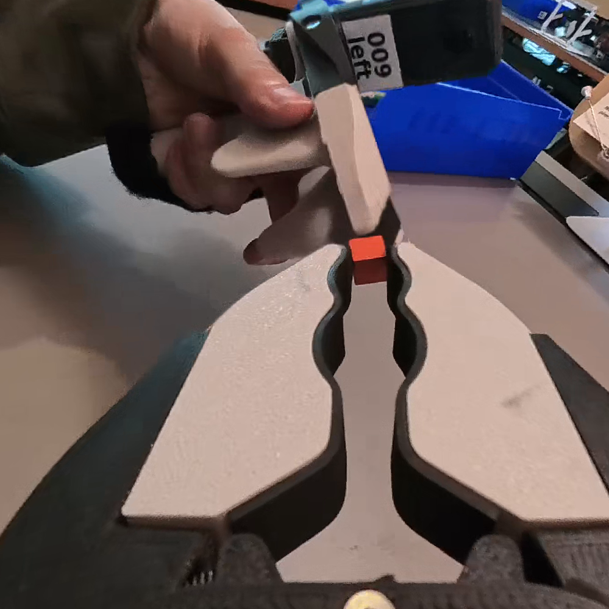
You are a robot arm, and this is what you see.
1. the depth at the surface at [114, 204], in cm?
34.2 cm
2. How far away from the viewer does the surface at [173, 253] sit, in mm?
325 mm
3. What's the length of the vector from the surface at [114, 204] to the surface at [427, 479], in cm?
32.0 cm
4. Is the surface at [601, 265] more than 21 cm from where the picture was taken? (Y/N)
Y
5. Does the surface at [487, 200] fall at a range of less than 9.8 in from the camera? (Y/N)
N
